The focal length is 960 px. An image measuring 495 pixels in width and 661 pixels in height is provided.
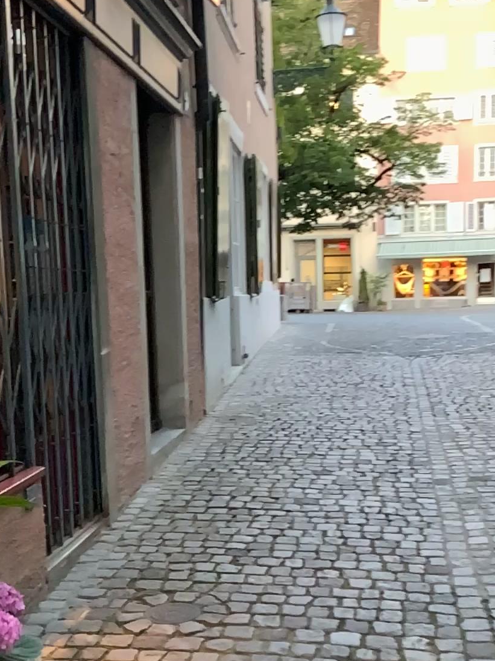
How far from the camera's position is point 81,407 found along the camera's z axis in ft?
13.6

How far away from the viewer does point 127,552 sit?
392cm

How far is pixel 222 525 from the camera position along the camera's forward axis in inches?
170

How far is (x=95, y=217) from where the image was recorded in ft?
14.0

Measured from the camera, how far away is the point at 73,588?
3.49m

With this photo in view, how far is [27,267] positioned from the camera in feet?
11.7

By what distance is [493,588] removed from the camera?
3.42 metres

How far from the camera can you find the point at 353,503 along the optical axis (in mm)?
4637

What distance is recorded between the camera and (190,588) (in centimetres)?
351
